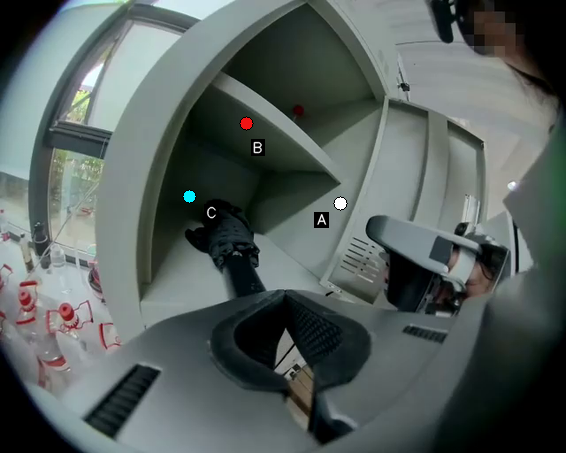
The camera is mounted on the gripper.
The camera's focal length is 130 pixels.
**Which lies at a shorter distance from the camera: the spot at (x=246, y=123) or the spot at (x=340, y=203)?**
the spot at (x=246, y=123)

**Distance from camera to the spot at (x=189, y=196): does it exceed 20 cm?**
yes

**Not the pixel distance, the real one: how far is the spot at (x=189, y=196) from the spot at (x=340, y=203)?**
roughly 44.1 cm

